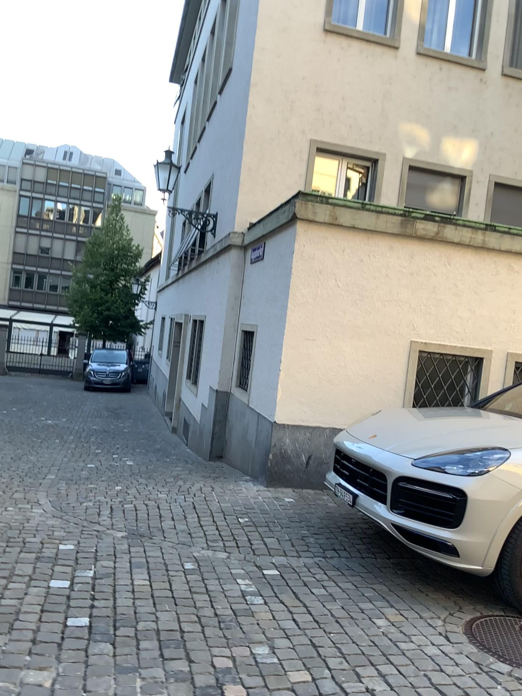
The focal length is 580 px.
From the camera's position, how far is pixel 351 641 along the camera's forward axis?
3004 mm

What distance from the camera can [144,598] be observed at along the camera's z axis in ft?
10.9

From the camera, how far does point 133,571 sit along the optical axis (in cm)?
369

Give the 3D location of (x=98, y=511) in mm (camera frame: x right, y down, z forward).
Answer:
(-1381, 1455, 4930)

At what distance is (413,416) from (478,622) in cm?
163

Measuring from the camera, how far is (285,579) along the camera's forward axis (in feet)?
12.5

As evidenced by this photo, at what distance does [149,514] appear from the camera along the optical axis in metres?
4.98

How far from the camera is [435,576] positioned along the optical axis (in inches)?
160

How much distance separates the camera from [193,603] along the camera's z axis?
3.31 metres

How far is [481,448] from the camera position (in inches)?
151

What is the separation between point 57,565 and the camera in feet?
12.0

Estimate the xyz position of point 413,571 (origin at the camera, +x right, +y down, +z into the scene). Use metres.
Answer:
(1.10, 1.66, 4.16)

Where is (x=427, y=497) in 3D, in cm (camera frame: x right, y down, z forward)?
(106, 99, 366)

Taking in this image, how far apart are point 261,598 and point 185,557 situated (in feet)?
2.54
